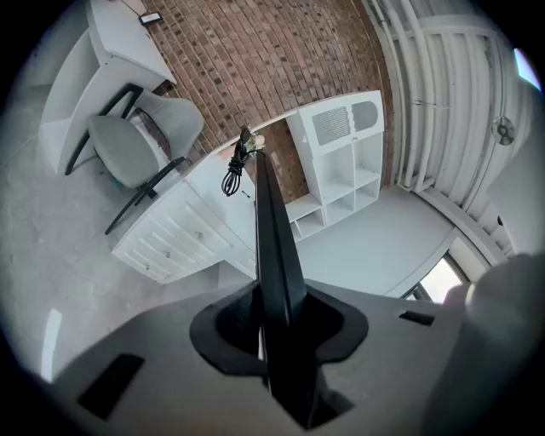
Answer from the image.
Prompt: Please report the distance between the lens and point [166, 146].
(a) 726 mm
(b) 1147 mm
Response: a

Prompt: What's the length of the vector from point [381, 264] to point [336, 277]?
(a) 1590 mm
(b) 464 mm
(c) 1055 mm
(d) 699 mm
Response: b

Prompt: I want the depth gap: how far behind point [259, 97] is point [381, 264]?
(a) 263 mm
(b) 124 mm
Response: a

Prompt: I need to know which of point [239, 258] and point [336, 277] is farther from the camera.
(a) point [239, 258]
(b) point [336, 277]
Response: b

